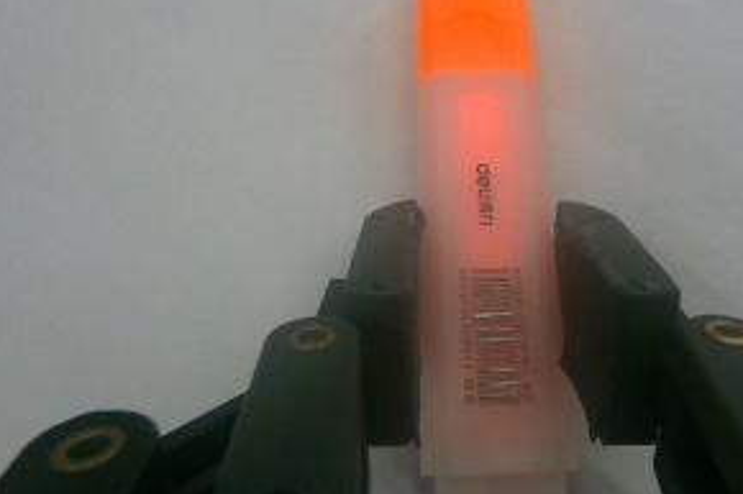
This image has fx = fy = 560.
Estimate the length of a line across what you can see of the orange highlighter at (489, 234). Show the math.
Real size ~ 2.1 cm
Edges: (424, 236), (553, 233)
Size in pixels = sqrt((553 - 424)**2 + (236 - 233)**2) = 129 px
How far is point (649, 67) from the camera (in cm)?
13.0
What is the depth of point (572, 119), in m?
0.125
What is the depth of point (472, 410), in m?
0.083
